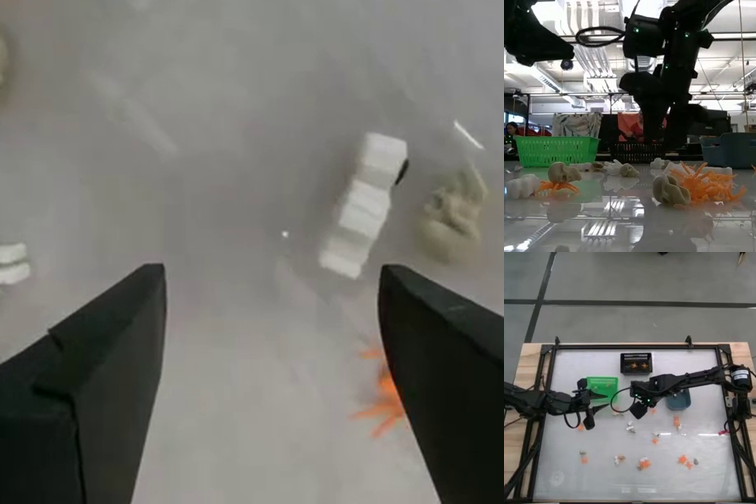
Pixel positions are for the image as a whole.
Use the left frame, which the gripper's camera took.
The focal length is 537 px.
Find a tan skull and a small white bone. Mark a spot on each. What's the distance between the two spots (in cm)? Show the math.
Tan skull: pixel (455, 216), depth ≈ 13.1 cm
Small white bone: pixel (364, 208), depth ≈ 13.8 cm
Gap in the image plane ≈ 2.1 cm
Depth gap = 13.8 − 13.1 = 0.7 cm
Total distance = √(gap in the image plane² + depth gap²) = √(2.1² + 0.7²) = 2.2 cm
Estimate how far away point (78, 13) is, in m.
0.145
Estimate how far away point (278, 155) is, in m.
0.140
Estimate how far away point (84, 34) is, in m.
0.146
